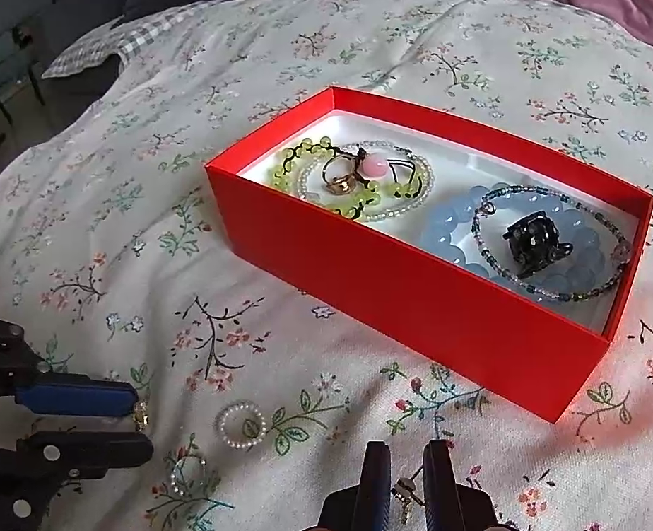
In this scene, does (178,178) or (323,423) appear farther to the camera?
(178,178)

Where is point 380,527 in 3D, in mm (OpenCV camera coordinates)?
(10, 54, 77)

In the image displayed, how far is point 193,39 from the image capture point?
0.571 m

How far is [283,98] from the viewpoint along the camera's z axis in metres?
0.342

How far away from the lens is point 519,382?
0.140m

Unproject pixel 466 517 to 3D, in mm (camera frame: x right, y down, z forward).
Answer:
(28, 52, 76)

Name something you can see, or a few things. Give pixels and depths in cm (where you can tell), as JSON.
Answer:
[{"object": "black charm", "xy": [532, 241], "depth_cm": 14.9}, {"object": "box", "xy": [406, 277], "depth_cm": 14.7}, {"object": "pale blue bead bracelet", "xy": [448, 239]}]

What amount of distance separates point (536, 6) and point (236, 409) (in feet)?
1.650

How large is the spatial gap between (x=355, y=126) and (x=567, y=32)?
281mm

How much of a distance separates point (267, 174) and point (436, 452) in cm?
15.4

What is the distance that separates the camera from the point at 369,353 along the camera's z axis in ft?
0.572

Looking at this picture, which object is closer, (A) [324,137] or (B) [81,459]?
(B) [81,459]

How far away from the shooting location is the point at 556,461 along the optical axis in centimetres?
12.7

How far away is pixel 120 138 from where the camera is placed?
15.00 inches

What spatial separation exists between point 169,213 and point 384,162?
0.133 metres

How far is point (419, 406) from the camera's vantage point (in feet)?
0.507

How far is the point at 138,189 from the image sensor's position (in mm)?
290

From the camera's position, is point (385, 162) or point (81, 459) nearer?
point (81, 459)
